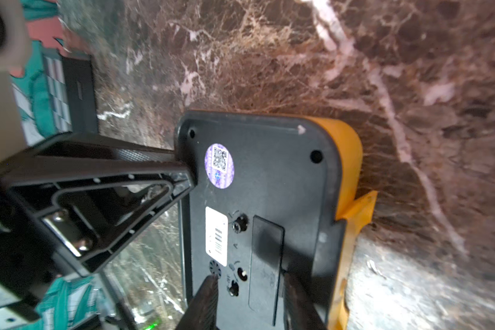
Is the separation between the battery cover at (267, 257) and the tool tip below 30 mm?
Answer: yep
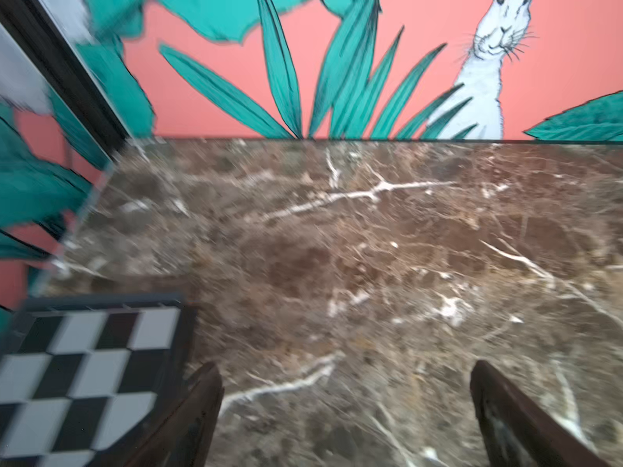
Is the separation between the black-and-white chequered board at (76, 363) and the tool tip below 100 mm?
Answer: nope
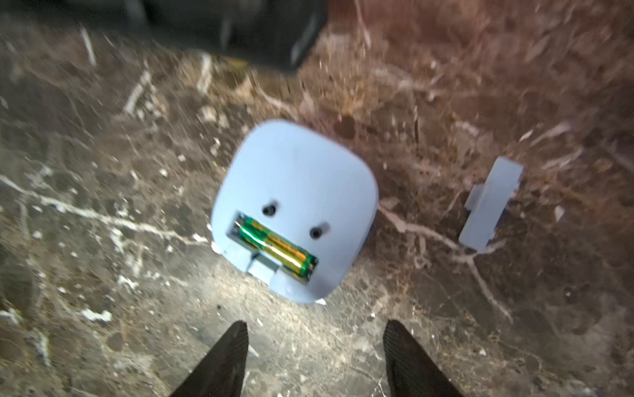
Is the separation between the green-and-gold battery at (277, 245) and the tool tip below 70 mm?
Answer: yep
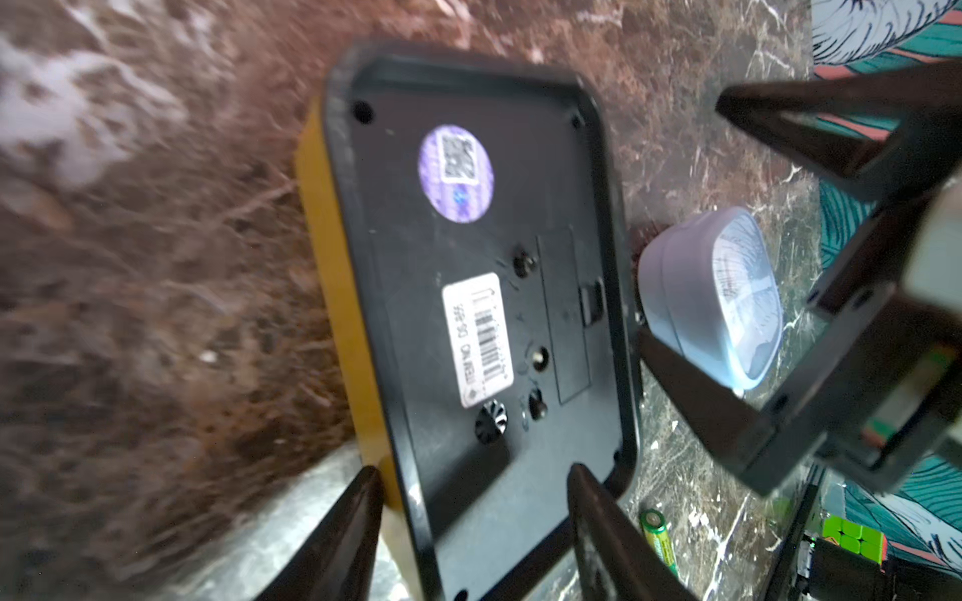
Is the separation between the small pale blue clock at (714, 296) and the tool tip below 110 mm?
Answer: nope
